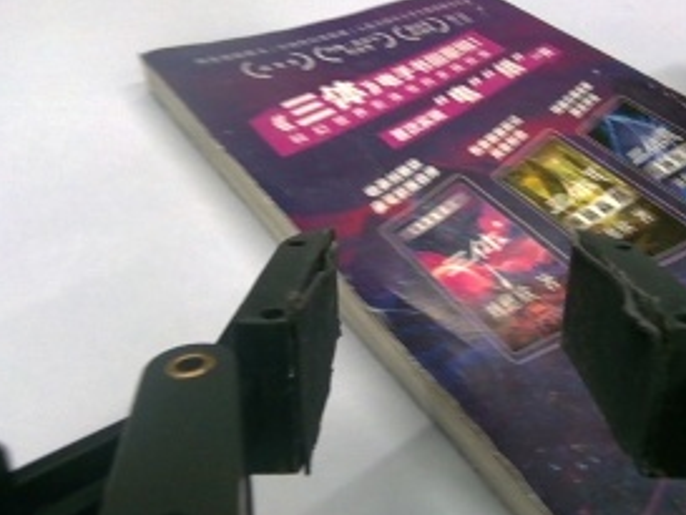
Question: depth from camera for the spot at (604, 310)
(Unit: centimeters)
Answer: 8.3 cm

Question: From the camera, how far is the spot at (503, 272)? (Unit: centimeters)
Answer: 15.5 cm

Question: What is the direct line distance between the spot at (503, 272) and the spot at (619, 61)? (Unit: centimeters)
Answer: 15.0 cm

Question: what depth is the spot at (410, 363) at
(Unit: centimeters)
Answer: 13.5 cm

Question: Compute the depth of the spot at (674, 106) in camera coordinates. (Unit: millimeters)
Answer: 214 mm

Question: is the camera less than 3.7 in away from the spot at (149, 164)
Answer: no

